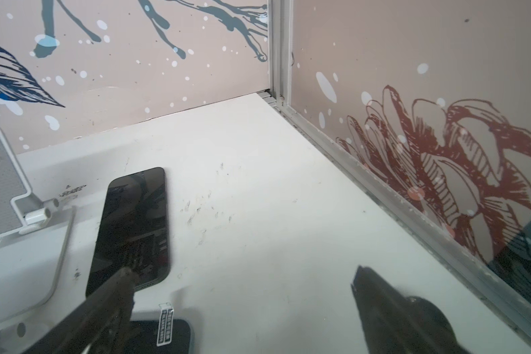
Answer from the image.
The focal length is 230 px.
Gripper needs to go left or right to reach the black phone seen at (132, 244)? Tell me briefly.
Left for the black phone seen at (132, 244).
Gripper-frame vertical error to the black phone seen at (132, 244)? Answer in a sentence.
In the gripper's own frame, the vertical correction needed to align with the black phone seen at (132, 244) is 9.5 cm down.
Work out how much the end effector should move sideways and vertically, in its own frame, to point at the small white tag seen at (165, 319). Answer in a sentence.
It's 6.0 cm to the left and 9.7 cm down in the gripper's frame.
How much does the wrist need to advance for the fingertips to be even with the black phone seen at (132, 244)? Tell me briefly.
Around 10.3 cm forward.
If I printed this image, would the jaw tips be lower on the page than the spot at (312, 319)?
No.
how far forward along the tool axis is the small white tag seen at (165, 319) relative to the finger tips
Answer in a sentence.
I'd say 3.7 cm.
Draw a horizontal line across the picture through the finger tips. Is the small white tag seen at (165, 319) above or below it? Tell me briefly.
The small white tag seen at (165, 319) appears below the finger tips in the picture.
